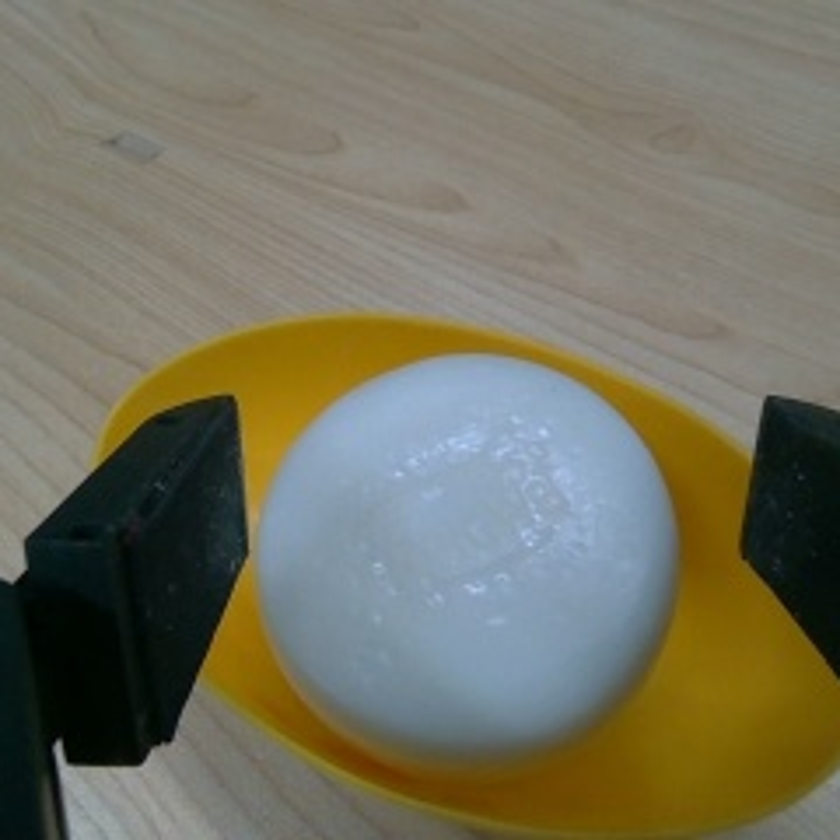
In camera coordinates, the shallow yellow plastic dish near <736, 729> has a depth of 11.2 cm.
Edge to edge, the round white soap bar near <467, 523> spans 6.2 cm.
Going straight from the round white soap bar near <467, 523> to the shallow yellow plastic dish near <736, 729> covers 5.0 cm.
